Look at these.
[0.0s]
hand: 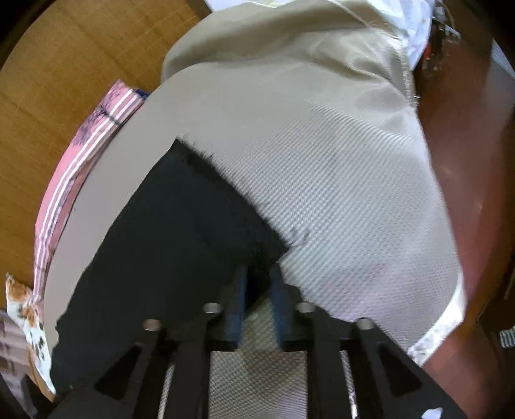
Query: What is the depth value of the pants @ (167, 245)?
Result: 153 mm
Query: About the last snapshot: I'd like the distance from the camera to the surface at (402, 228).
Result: 105 mm
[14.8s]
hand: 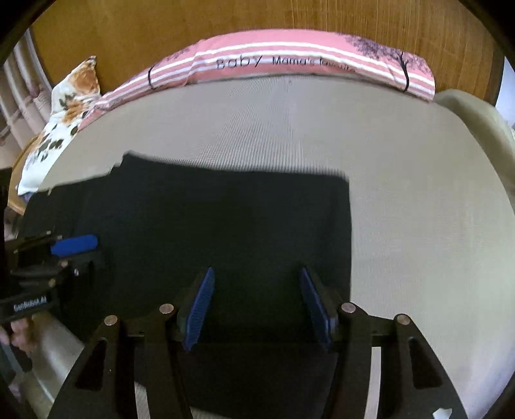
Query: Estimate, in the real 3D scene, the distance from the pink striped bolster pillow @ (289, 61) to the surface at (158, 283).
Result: 403 mm
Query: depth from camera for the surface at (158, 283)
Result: 134 mm
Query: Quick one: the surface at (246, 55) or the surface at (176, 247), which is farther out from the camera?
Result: the surface at (246, 55)
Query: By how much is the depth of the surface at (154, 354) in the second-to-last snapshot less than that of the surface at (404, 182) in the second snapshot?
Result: 112 mm
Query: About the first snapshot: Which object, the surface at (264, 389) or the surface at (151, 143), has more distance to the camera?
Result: the surface at (151, 143)
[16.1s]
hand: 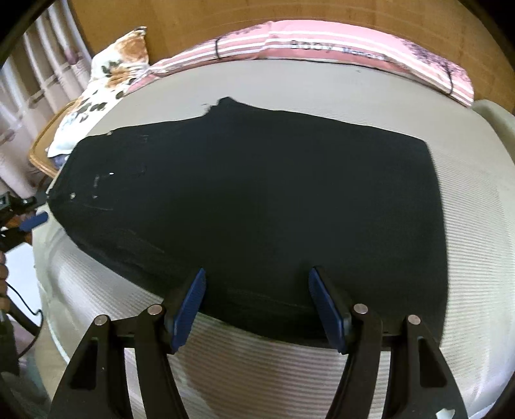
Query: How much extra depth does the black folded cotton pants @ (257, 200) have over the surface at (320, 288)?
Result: 57 mm
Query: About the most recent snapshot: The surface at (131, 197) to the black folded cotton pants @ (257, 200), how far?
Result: 131 mm
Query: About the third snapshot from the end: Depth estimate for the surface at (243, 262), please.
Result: 126 mm
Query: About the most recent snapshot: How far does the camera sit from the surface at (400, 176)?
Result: 140 mm
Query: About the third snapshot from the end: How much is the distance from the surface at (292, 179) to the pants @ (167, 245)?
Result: 113 mm
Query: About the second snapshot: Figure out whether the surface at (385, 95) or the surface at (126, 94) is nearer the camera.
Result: the surface at (385, 95)
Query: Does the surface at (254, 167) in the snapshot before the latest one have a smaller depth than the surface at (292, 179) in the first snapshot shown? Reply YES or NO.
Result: NO
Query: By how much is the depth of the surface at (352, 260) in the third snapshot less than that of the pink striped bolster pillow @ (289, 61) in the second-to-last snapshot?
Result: 168 mm
